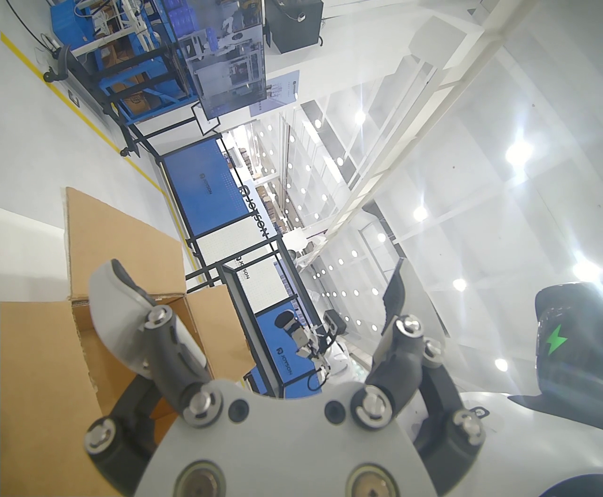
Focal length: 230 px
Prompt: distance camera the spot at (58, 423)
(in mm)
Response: ~144 mm

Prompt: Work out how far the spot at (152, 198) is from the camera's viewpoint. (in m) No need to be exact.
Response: ~2.65 m

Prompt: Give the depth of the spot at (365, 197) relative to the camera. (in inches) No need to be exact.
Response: ~238 in

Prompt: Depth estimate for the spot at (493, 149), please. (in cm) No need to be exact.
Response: ~361 cm

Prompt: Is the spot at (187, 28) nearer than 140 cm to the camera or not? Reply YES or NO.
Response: NO

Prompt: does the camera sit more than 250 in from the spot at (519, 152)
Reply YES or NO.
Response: NO

